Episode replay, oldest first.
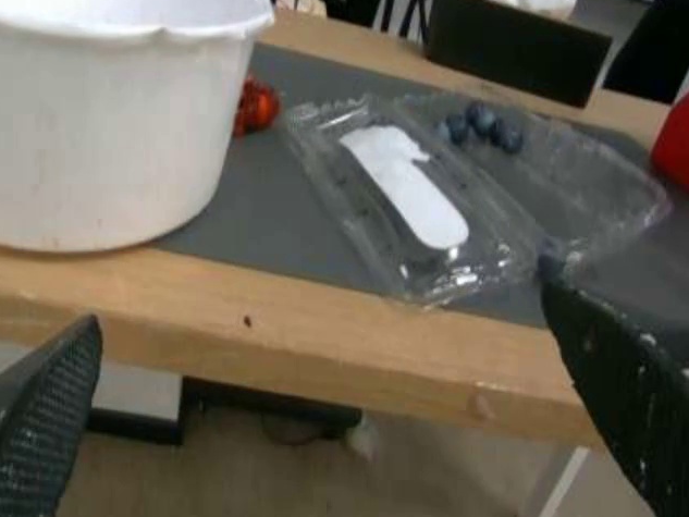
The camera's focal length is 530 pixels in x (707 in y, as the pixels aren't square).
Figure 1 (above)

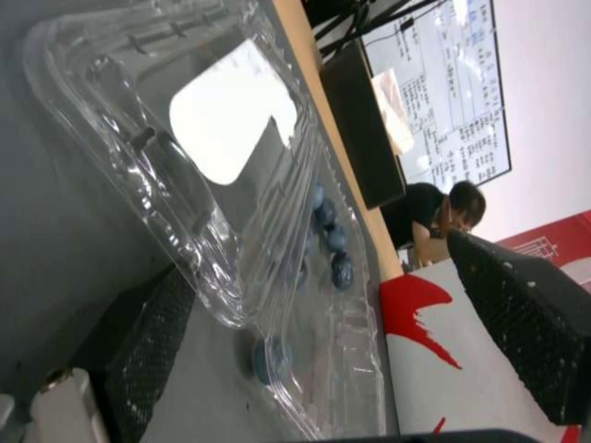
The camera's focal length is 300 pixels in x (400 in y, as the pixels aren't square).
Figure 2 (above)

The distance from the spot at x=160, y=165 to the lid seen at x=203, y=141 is 4 centimeters.
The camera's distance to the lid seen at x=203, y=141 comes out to 17 centimeters.
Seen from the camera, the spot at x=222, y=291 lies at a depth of 14 centimeters.
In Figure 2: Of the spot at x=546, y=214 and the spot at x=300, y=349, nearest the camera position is the spot at x=300, y=349.
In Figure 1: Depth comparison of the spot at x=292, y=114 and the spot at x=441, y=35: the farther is the spot at x=441, y=35.
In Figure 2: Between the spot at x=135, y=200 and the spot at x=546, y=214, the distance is 357 centimeters.
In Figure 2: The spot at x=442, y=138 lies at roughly 267 centimeters from the camera.
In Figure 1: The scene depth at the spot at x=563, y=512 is 140 centimeters.
